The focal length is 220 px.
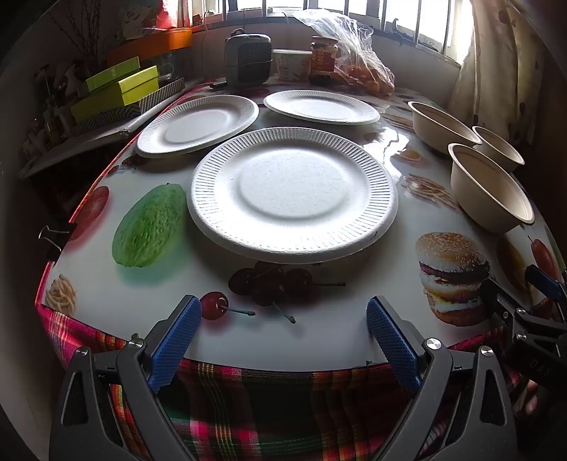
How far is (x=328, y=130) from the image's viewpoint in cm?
25.2

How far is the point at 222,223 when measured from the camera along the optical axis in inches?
5.57

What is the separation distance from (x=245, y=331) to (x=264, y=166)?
14.4 cm

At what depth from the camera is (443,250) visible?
0.456 feet

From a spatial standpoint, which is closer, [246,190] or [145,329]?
[145,329]

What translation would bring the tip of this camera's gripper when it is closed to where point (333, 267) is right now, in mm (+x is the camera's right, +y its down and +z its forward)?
(33, -16, 2)

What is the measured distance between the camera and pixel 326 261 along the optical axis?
0.14m

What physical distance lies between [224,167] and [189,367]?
164 millimetres

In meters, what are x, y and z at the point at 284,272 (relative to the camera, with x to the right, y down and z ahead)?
(0.001, 0.021, 0.131)

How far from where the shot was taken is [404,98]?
18.45 inches

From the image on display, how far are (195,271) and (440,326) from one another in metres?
0.16

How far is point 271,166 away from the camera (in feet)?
0.63

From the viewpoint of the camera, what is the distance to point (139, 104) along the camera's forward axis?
34.1 cm

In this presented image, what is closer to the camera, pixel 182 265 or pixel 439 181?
pixel 182 265

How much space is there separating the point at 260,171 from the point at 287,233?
0.08m

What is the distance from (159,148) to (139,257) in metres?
0.16

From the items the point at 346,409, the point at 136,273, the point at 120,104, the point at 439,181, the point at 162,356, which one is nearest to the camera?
the point at 162,356

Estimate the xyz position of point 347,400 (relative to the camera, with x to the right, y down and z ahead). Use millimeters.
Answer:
(38, 95, 97)

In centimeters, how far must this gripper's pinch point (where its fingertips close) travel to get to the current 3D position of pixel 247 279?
2.3

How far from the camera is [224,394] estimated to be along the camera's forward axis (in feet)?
0.31

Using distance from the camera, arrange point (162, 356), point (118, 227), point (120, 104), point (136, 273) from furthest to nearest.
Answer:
1. point (120, 104)
2. point (118, 227)
3. point (136, 273)
4. point (162, 356)

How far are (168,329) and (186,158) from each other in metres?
0.19

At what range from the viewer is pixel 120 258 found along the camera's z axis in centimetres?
13.4

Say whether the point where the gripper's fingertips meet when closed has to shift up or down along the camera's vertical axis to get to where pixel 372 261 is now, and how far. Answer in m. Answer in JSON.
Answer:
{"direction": "up", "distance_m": 0.020}

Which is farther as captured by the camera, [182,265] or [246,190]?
[246,190]

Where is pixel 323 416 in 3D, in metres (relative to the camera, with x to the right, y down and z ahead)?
(0.025, 0.106, 0.095)

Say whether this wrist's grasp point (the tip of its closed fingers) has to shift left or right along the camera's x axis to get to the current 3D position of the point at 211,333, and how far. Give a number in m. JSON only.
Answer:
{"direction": "left", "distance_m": 0.038}
